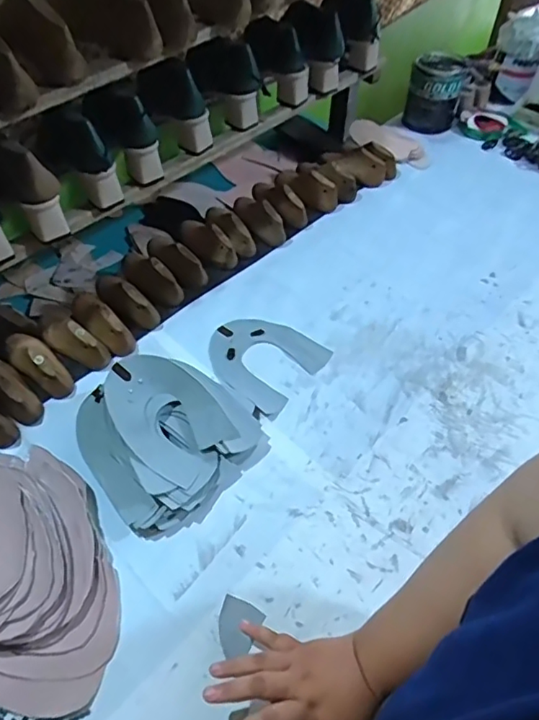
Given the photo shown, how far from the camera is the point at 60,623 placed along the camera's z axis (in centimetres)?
55.9

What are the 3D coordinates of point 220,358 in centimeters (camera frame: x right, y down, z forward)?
(-7.2, -0.3, 78.9)

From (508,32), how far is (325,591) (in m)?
1.16

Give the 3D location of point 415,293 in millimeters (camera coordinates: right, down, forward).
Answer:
(237, -107, 875)

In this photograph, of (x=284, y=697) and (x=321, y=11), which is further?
(x=321, y=11)

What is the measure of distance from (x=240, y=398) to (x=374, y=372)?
201 millimetres

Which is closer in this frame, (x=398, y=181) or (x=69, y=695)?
(x=69, y=695)

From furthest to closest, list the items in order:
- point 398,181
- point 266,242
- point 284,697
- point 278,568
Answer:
point 398,181 > point 266,242 > point 278,568 > point 284,697

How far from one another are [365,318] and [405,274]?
0.12m

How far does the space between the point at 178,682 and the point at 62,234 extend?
600mm

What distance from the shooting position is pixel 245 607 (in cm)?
58.7

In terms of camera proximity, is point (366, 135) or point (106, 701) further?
point (366, 135)

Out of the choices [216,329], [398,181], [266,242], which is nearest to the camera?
[216,329]

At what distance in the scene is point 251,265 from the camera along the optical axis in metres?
0.90

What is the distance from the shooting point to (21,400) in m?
0.70

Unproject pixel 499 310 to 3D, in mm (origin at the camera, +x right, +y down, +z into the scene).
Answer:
(366, -79, 856)

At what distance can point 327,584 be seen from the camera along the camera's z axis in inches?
23.88

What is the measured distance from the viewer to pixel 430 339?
32.41 inches

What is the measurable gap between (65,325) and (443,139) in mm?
836

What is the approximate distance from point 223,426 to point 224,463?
0.05m

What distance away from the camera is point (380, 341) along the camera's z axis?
82.0 cm

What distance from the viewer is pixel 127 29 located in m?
0.70

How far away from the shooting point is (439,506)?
66.2 cm
